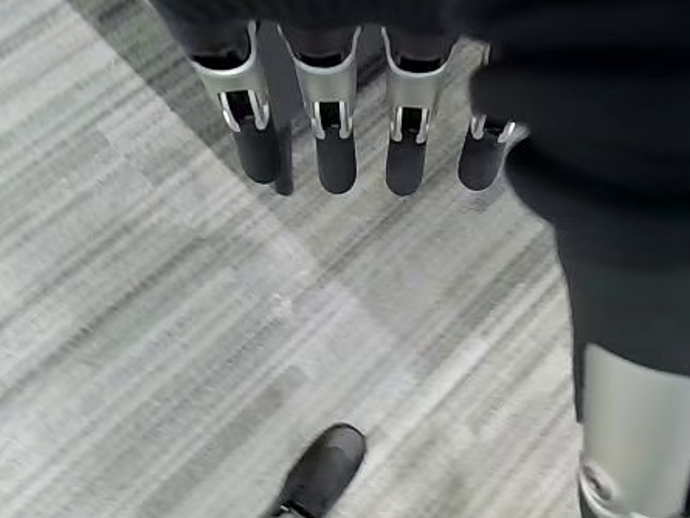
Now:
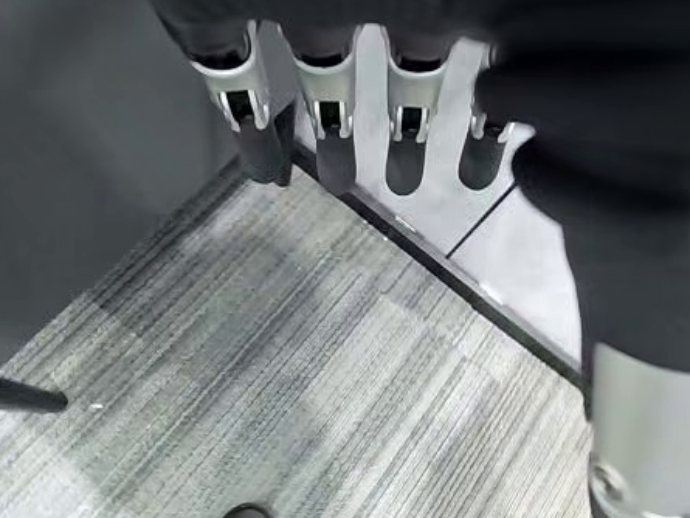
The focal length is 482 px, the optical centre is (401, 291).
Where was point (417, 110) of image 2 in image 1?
on the gripper
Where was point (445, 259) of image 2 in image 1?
hidden
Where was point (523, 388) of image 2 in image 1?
hidden
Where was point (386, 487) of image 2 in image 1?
[545, 304]
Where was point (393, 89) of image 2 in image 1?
on the gripper
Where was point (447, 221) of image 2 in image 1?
hidden
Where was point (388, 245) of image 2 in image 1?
hidden
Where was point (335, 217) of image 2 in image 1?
hidden
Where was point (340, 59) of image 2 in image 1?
on the gripper
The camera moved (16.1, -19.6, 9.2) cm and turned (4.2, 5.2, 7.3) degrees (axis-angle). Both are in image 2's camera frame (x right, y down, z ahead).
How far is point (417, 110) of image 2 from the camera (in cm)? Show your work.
Same point in image 1: it moves with the camera, so can't triangulate
Depth by eye ≈ 14.6 cm
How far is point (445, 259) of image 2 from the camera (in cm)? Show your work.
Same point in image 1: hidden, so can't triangulate
Depth by eye ≈ 65.7 cm
